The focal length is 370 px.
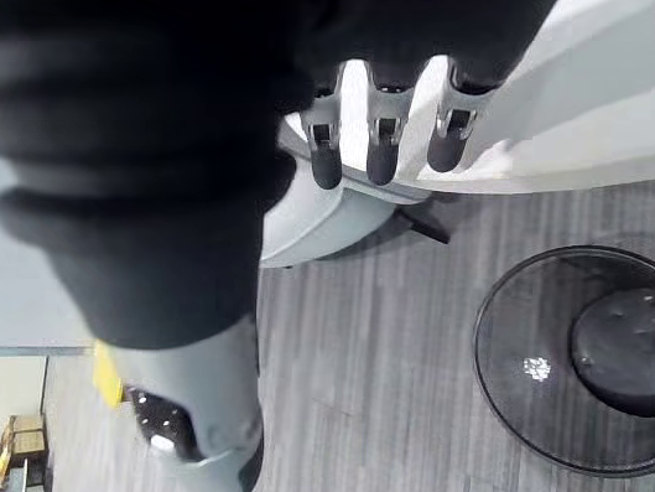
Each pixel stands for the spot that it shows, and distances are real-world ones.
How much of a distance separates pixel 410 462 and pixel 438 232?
1.619ft

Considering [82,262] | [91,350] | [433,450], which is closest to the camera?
[82,262]

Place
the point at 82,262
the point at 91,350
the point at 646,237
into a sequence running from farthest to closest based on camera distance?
the point at 91,350, the point at 646,237, the point at 82,262

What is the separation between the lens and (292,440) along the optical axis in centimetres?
110.3

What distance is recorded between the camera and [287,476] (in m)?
1.090

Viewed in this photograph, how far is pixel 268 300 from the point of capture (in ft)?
4.430

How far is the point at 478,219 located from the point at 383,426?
0.506 meters

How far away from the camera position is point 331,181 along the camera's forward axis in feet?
0.516

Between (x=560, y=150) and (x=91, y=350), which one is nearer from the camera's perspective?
(x=560, y=150)

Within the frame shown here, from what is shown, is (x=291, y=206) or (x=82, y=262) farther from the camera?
(x=291, y=206)

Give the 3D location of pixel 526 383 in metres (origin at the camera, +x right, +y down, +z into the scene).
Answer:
(0.334, 0.231, 0.621)

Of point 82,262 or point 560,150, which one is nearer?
point 82,262

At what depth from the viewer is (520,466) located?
603mm

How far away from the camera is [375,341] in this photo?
90.4 centimetres

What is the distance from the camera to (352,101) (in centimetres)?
21.0

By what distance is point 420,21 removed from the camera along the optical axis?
6.3cm

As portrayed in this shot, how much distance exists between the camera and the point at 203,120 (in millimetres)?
49

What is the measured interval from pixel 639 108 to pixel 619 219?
60.0cm

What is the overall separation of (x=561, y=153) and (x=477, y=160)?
0.059 metres

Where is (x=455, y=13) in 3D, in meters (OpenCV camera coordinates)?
(0.020, -0.037, 0.063)

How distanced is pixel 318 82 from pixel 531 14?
3.8 centimetres

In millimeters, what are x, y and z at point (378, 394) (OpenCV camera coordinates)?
(119, 351, 868)

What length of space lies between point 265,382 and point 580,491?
0.957 meters
